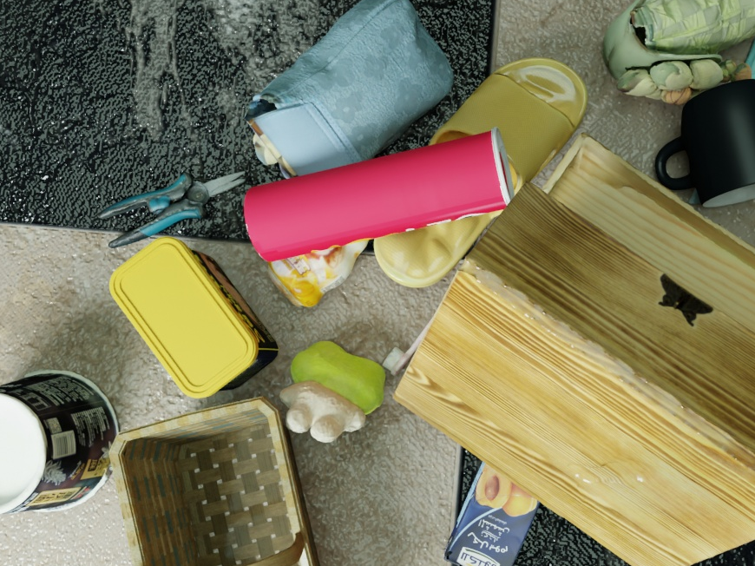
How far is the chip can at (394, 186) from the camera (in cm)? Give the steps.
Opposite edges: (246, 230), (507, 167)
Actual span across the view ≈ 22.8 cm
Span in the image = sqrt((507 - 246)^2 + (230 - 167)^2) = 268 px
Focal length ≈ 800 px
Distance = focal length * actual span / span in the image = 800 * 22.8 / 268 = 68.1 cm
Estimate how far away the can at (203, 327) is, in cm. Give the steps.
Opposite edges: (141, 249), (242, 383)
Actual span across the view ≈ 15.3 cm
Span in the image = sqrt((242 - 141)^2 + (383 - 249)^2) = 168 px
Distance = focal length * actual span / span in the image = 800 * 15.3 / 168 = 72.9 cm
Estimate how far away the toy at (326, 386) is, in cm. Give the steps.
Opposite edges: (291, 364), (383, 399)
Actual span across the view ≈ 9.0 cm
Span in the image = sqrt((383 - 291)^2 + (399 - 364)^2) = 98 px
Distance = focal length * actual span / span in the image = 800 * 9.0 / 98 = 73.5 cm
